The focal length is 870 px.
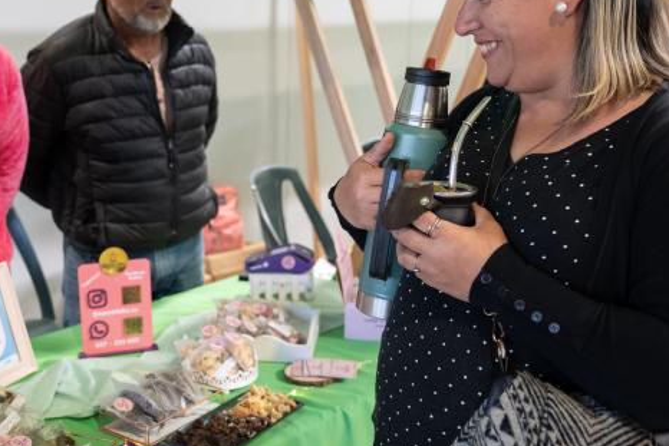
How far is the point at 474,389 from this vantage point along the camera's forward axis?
1.09m

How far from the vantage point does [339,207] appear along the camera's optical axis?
127cm

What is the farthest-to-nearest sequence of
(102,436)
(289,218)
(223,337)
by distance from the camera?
(289,218), (223,337), (102,436)

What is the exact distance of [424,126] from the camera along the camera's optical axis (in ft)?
3.97

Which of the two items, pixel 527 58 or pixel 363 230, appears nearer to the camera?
pixel 527 58

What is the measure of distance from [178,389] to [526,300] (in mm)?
977

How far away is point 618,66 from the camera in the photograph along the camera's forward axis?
3.28ft

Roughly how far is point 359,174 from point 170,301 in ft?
4.44

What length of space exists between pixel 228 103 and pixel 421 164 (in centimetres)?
400

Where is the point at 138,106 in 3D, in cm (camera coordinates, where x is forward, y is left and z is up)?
(265, 61, 36)

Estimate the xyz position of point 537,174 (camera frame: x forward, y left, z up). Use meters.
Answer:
(1.03, -0.24, 0.06)

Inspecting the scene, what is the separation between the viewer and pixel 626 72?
39.5 inches

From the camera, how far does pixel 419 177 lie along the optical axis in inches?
46.6

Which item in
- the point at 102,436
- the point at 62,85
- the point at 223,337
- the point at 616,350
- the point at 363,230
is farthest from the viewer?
the point at 62,85

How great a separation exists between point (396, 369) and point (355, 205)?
0.23m

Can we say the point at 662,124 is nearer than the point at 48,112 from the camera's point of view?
Yes

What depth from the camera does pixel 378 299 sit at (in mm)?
1322

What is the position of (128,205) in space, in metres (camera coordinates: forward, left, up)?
(2.70, 0.65, 0.05)

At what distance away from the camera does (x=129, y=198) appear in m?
2.70

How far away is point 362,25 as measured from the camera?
2.59 m

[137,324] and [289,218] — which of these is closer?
[137,324]

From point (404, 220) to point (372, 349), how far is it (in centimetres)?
114

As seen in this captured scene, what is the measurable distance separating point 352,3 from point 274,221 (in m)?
1.15
